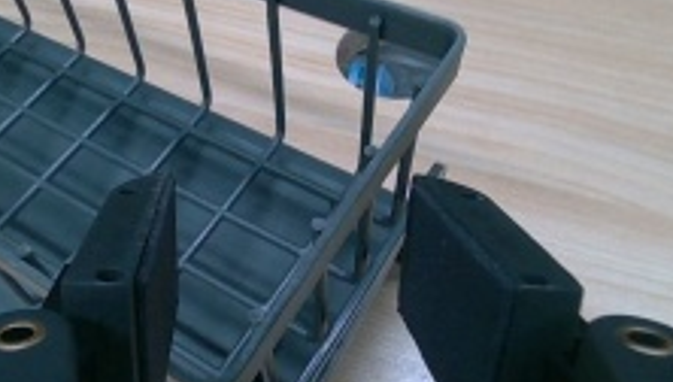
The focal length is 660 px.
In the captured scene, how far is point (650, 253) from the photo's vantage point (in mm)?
230

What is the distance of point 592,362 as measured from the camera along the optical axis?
2.86 inches

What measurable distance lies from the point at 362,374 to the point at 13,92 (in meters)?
0.162

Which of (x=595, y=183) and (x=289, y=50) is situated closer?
(x=595, y=183)

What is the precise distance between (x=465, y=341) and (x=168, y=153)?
0.156 metres

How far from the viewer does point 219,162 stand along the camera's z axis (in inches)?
8.69

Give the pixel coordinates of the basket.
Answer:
[53,116]

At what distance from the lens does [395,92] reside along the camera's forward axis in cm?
27.0

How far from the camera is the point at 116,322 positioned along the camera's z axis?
0.072m

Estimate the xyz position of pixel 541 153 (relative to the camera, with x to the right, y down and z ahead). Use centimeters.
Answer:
(7.3, -1.4, 25.3)

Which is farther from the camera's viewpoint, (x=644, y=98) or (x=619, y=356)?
(x=644, y=98)

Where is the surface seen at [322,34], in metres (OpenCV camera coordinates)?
(-0.007, -0.068, 0.290)

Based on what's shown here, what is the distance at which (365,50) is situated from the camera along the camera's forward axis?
288 mm

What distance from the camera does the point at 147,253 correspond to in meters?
0.081

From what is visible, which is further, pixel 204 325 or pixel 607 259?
pixel 607 259

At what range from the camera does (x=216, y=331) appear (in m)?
0.184

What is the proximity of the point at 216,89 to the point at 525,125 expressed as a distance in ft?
0.400

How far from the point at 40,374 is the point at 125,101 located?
0.602 ft
